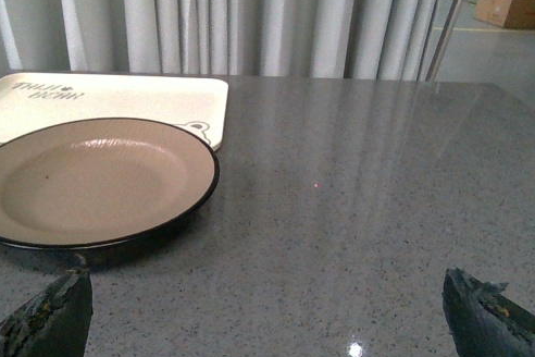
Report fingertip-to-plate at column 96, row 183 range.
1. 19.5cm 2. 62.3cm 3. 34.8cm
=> 3
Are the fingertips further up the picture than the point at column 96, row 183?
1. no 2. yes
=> 1
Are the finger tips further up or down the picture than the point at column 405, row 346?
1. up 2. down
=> 1
